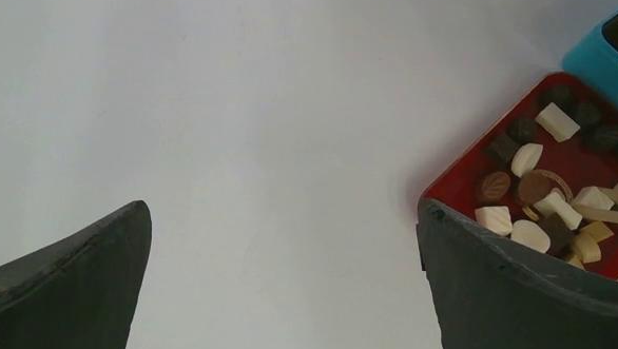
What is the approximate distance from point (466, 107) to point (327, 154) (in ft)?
0.506

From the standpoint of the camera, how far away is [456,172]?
433 mm

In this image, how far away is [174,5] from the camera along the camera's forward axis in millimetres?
476

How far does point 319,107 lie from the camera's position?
1.479ft

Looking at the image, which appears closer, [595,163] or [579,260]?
[579,260]

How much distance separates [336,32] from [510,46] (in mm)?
191

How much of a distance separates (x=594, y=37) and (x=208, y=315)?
17.67 inches

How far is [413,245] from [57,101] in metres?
0.367

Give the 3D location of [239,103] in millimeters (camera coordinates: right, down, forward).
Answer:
(-69, -70, 445)

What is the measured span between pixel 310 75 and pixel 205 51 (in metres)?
0.113

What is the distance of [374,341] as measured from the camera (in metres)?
0.386

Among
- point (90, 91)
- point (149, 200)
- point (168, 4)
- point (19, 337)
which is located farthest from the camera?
point (168, 4)

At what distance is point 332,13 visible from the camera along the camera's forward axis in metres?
0.490

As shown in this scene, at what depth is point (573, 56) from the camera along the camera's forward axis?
479 millimetres

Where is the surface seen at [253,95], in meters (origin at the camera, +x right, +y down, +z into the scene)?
(-0.056, -0.079, 0.449)

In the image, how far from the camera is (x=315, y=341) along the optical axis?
1.252 feet

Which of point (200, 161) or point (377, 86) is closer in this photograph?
point (200, 161)

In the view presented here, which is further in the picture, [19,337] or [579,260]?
[579,260]

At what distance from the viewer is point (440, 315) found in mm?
131

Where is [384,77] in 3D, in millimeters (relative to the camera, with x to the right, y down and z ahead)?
(77, -101, 469)

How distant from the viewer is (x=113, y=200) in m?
0.404

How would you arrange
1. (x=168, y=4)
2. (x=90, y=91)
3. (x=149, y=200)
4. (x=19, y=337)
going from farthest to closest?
(x=168, y=4)
(x=90, y=91)
(x=149, y=200)
(x=19, y=337)

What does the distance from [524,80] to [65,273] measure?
1.627ft
